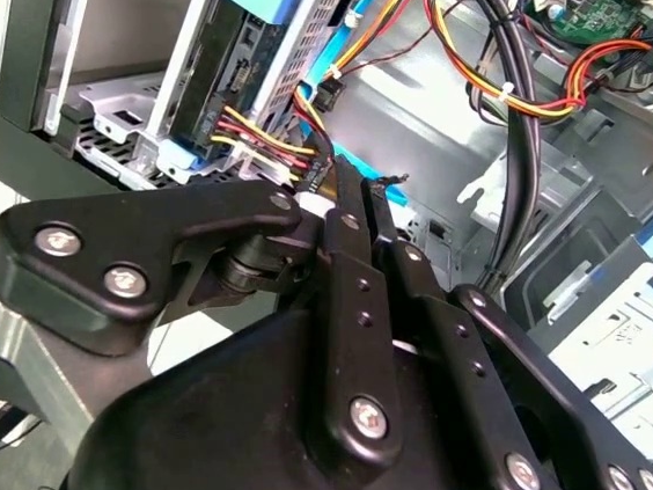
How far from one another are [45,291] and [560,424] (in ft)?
0.32

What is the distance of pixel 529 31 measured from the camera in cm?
27.1

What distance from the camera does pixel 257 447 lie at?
0.06 metres

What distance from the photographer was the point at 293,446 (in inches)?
2.50

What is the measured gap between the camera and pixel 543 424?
0.10 m

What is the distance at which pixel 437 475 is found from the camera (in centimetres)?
7.1

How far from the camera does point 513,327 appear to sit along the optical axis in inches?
4.52

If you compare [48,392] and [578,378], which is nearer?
[48,392]

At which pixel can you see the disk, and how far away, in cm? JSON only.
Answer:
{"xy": [244, 67], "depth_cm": 18.7}

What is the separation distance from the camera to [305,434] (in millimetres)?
66

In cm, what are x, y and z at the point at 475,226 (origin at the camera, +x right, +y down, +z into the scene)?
(11.1, -1.4, 34.3)

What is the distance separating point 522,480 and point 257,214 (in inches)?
2.76

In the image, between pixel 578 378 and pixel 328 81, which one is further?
pixel 328 81

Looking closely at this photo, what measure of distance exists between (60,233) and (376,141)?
0.29m

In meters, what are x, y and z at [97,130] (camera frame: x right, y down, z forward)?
(-0.107, -0.053, 0.209)

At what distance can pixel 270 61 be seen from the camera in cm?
18.8

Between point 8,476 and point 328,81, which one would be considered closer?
point 328,81

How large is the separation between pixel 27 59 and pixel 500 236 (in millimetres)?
221
